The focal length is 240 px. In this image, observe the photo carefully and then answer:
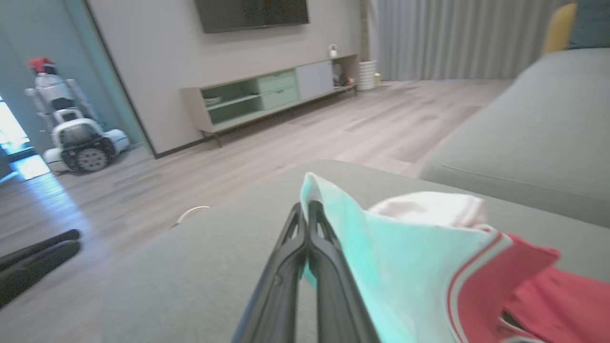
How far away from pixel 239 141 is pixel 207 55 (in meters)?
0.812

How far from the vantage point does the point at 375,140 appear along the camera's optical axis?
1.591m

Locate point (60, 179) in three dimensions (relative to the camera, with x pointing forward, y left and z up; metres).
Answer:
(2.016, 2.198, 0.102)

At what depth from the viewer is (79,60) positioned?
7.053ft

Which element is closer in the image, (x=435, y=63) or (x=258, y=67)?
(x=258, y=67)

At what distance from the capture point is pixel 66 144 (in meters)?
1.965

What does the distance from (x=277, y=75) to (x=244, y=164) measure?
3.555 ft

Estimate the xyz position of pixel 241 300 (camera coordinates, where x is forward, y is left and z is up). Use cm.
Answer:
(24.8, 6.8, -11.6)

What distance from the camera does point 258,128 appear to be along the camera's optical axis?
2.377 meters

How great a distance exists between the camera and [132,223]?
116.7 centimetres

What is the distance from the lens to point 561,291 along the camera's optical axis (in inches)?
6.83

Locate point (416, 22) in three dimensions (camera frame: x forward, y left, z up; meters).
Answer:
(3.082, -1.493, 2.277)

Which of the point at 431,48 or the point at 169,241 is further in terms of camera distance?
the point at 431,48

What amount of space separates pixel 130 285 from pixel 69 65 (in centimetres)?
300.8

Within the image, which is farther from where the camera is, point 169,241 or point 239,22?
point 239,22

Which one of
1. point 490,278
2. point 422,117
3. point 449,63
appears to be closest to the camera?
point 490,278

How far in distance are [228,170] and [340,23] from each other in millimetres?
2600

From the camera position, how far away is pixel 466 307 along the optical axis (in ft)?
0.471

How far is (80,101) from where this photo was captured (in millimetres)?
2243

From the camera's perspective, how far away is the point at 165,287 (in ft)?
0.960

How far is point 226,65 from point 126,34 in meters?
0.786

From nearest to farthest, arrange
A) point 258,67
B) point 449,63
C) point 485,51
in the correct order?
point 258,67, point 485,51, point 449,63

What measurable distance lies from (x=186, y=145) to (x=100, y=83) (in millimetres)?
1195
